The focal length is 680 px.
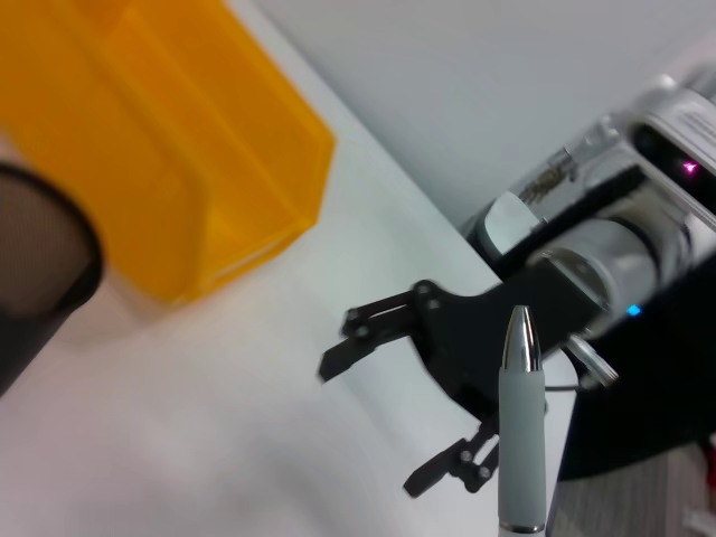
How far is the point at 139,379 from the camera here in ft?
1.33

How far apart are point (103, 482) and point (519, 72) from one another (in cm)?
58.6

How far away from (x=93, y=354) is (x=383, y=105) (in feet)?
1.68

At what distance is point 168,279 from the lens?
41.0 cm

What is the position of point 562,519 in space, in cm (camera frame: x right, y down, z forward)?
(60.5, 71.0, 196.1)

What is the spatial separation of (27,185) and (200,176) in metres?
0.09

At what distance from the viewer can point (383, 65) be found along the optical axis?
2.565 ft

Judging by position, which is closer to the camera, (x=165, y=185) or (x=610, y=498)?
(x=165, y=185)

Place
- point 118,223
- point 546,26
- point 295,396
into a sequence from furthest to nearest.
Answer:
point 546,26, point 295,396, point 118,223

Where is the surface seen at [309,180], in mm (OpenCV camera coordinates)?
(-29, -65, 486)

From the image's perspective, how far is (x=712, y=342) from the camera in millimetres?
1021

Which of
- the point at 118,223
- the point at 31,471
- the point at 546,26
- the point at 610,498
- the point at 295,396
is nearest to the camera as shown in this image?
the point at 31,471

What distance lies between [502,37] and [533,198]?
5.827ft

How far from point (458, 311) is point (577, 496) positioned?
76.39 inches

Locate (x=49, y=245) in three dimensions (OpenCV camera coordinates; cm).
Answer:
(-14.1, -1.2, 32.2)

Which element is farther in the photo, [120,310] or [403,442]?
[403,442]

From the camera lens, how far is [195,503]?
388 millimetres

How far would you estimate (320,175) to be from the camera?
484 millimetres

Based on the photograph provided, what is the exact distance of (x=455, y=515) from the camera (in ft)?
1.73

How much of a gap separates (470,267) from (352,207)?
0.17 metres

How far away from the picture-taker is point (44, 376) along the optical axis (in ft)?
1.21

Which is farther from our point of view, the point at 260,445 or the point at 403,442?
the point at 403,442

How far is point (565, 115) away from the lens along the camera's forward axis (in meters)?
0.74
